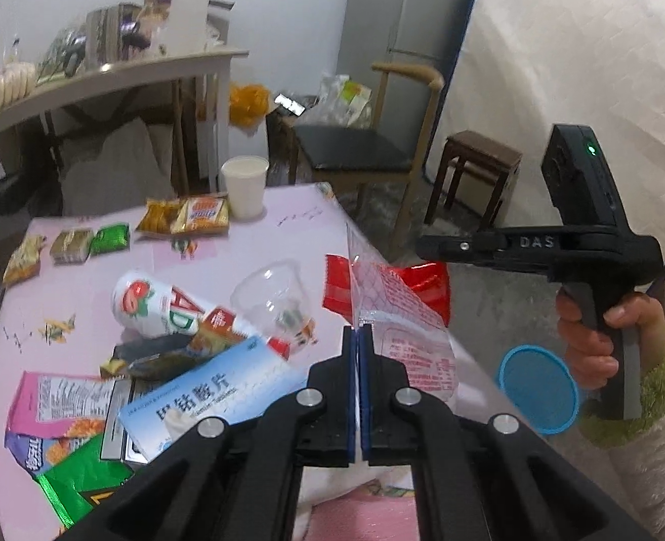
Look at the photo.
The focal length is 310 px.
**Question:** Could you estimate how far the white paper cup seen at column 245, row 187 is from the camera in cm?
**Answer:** 44.7

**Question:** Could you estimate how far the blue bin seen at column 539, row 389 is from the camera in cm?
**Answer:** 67.9

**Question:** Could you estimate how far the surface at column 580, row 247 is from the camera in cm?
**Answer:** 12.8

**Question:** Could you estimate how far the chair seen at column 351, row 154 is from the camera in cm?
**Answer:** 92.7

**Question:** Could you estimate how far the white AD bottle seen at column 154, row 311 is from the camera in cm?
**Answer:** 25.8

